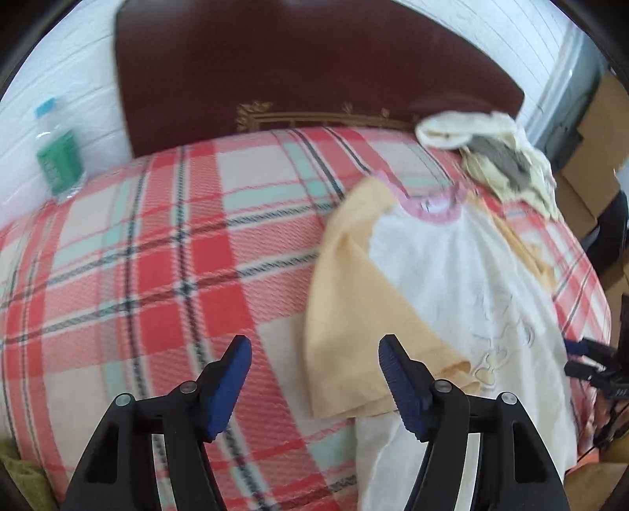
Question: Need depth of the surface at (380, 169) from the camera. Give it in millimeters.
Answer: 267 millimeters

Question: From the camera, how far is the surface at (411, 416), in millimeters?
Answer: 70 millimeters

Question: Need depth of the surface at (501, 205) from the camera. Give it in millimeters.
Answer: 309 millimeters

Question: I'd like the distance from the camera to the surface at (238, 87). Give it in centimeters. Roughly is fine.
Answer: 23 centimeters

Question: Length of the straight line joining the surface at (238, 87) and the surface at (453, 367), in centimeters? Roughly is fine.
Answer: 37 centimeters

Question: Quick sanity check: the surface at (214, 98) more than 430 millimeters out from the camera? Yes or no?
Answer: No

